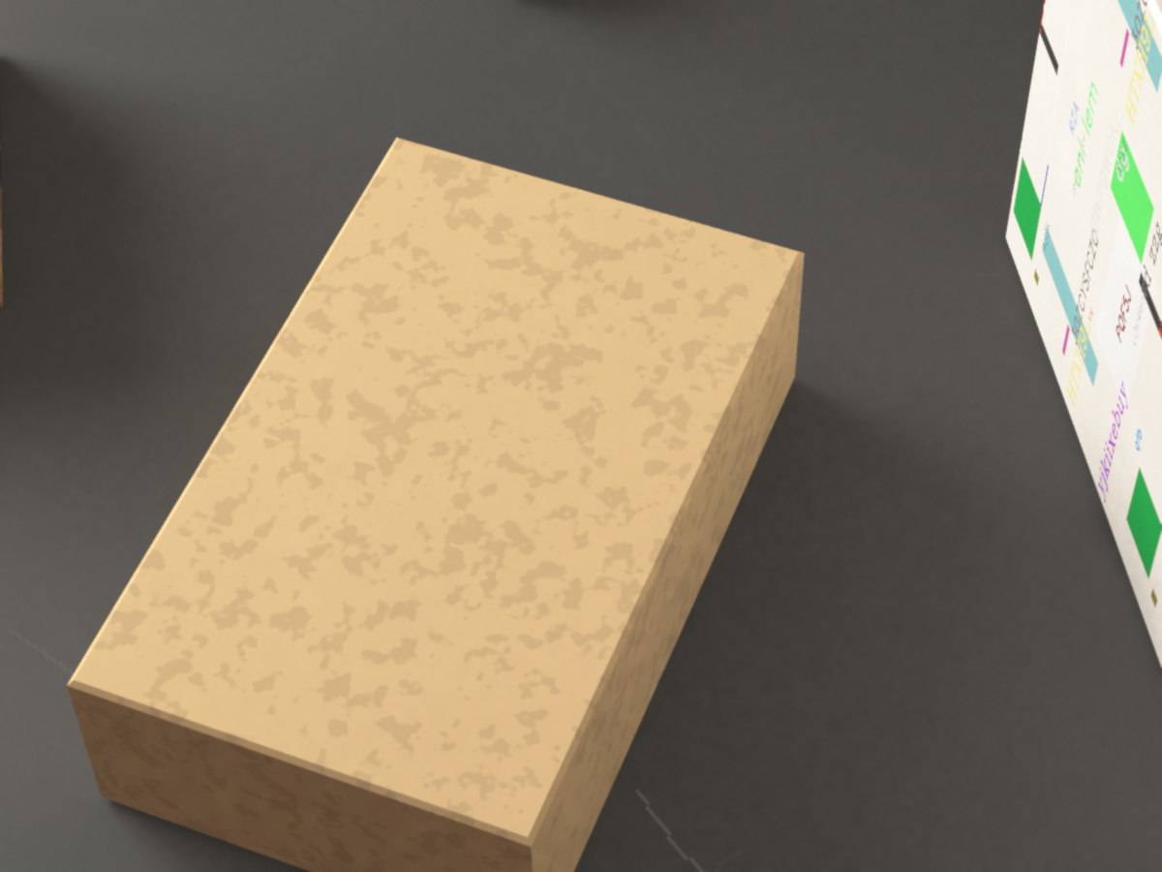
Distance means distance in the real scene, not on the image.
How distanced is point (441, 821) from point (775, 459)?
0.103 m

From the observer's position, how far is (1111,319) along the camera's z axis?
16.43 inches

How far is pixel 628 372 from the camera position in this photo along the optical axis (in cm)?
41.4

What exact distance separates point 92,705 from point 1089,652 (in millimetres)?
154

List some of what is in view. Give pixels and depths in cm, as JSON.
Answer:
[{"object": "box", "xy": [446, 529], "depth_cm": 39.6}]

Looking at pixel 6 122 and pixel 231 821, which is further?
pixel 6 122

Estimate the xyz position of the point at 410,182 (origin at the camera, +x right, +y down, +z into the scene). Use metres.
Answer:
(-0.028, -0.041, 0.439)

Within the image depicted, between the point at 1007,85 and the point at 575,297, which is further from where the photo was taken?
the point at 1007,85

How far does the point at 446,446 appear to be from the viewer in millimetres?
406

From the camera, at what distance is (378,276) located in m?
0.426

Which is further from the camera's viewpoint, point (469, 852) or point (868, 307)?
point (868, 307)

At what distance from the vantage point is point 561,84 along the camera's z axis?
49.8cm

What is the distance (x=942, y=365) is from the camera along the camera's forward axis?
45.6 cm

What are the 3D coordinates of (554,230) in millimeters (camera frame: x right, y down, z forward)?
(-4, -33, 432)

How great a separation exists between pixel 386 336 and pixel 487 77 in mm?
96

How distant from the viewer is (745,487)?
0.441 metres

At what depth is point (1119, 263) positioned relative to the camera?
1.341ft
